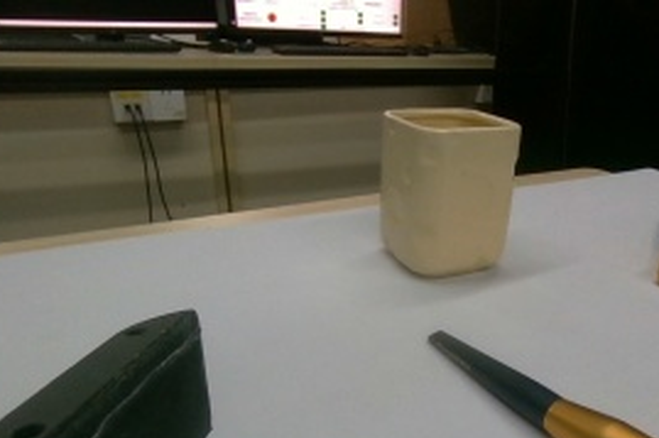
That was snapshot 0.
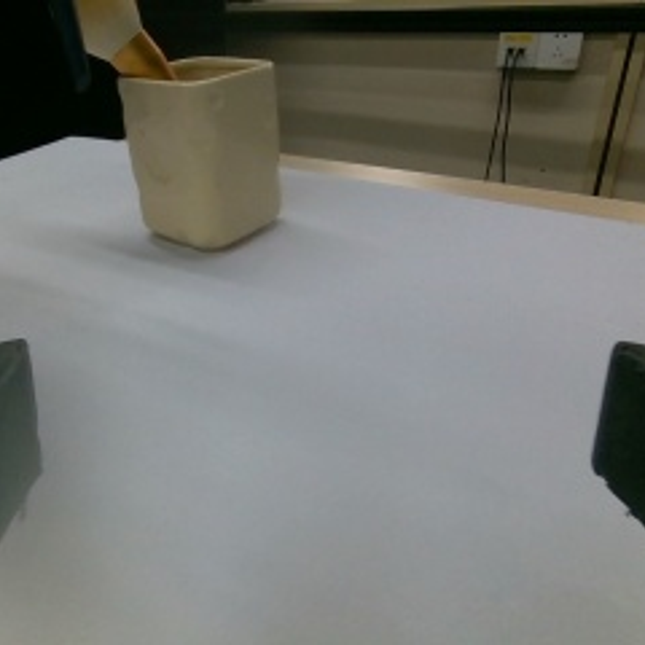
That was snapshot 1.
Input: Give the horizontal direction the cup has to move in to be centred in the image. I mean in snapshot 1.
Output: right
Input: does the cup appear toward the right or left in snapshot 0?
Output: right
